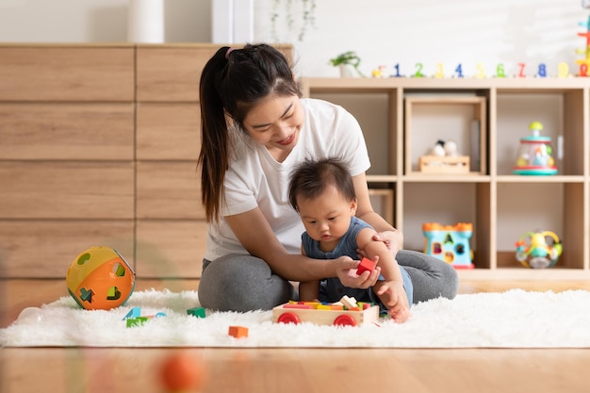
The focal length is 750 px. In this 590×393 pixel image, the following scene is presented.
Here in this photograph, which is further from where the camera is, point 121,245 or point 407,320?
point 121,245

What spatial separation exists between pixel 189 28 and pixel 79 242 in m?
1.17

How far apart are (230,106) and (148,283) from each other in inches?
55.1

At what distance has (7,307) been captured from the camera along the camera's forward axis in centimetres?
218

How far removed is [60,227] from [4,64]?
76 centimetres

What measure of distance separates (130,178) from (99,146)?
20cm

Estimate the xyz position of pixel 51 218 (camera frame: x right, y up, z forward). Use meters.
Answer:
(-1.08, -0.10, 3.32)

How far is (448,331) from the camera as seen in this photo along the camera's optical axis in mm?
1553

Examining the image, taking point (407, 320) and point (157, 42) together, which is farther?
point (157, 42)

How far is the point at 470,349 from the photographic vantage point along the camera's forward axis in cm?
144

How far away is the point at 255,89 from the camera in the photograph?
1.69 m

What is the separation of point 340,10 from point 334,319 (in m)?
2.37

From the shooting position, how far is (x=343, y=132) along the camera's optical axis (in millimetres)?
2023

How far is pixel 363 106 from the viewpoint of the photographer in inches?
148

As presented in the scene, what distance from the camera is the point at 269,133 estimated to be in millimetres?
1740

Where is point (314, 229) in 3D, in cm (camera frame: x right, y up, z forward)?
(5, -8, 175)

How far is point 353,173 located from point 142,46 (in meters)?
1.68

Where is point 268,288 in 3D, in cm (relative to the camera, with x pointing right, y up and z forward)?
(-7, -23, 186)

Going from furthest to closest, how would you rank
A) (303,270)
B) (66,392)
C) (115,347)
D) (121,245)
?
(121,245) > (303,270) > (115,347) > (66,392)

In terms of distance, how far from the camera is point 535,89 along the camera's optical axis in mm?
3477

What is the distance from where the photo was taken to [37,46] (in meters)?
3.33

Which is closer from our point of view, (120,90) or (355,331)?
(355,331)

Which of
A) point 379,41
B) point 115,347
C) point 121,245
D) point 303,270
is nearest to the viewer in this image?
point 115,347
